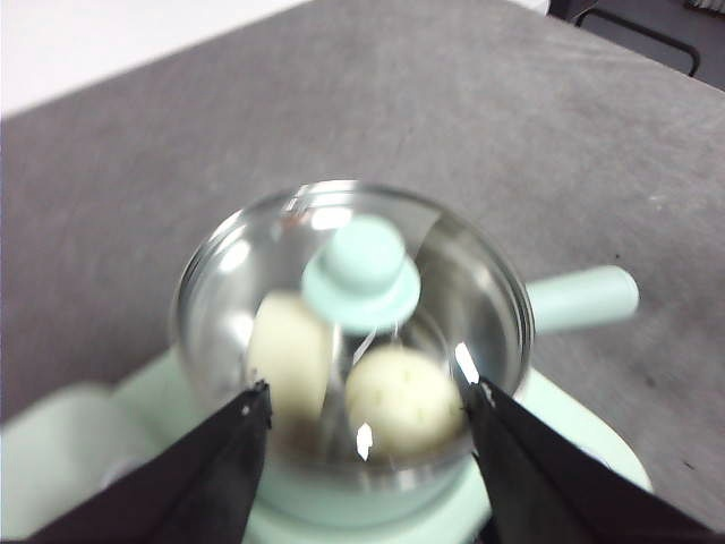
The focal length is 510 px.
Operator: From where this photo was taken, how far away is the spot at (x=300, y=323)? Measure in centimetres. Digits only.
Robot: 24.4
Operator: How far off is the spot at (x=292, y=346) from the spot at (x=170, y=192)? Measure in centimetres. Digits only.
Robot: 28.3
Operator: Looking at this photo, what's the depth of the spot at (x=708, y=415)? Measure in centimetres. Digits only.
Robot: 37.5
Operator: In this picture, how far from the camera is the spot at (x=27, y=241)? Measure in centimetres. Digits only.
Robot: 41.2
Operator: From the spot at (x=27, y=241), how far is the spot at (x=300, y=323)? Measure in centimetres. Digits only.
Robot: 29.7
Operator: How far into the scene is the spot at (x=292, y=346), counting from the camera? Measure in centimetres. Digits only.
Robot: 23.9
